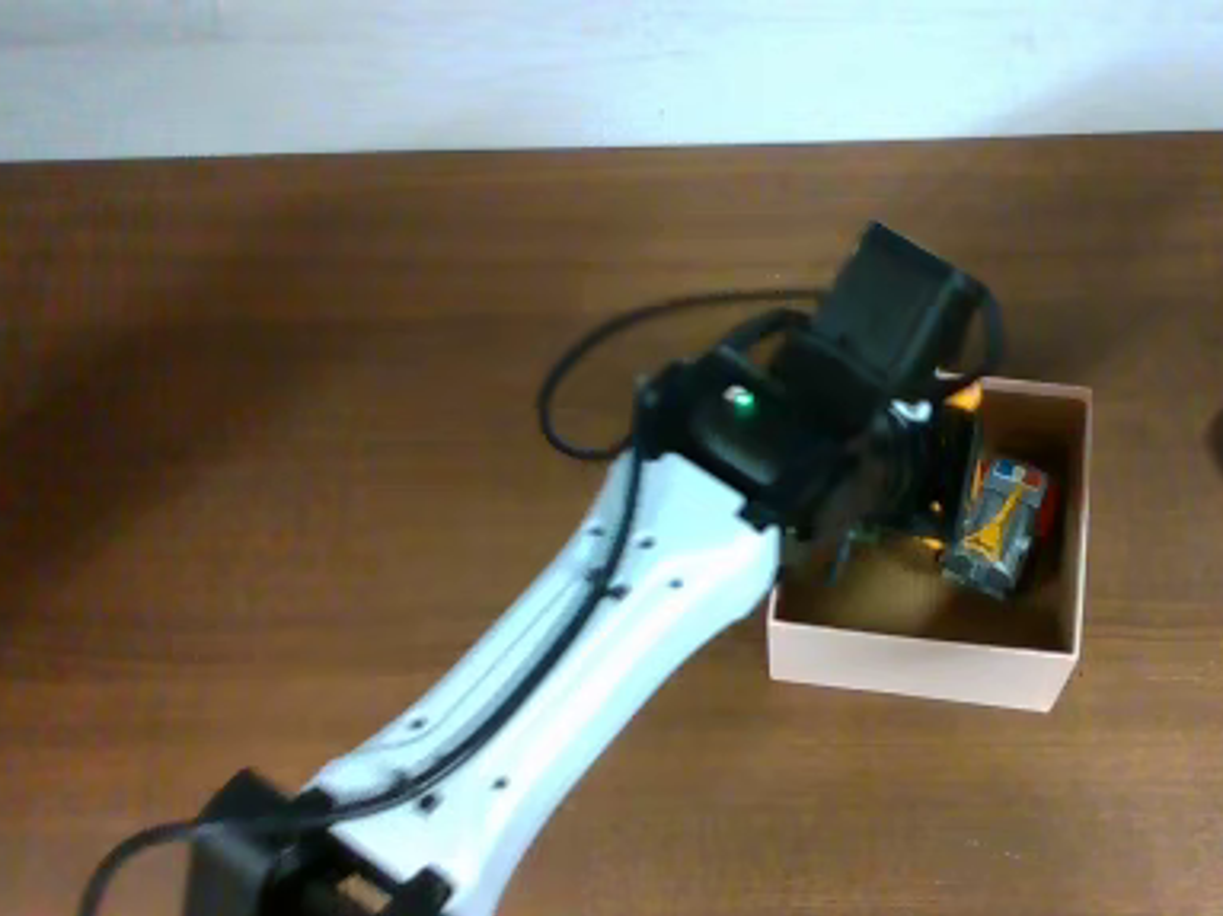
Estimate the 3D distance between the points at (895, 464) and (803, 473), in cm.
13.7
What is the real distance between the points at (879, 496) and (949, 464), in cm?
5.9
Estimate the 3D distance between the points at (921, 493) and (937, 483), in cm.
0.9
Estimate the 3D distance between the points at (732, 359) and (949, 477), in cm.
18.0
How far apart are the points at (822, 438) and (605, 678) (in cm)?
12.2
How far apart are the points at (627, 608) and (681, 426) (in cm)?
7.7
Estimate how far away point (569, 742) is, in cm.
47.1
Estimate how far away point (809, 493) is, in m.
0.523
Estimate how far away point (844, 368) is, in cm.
58.0
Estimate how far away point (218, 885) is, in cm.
44.4
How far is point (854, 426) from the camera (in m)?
0.539
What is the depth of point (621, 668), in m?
0.482
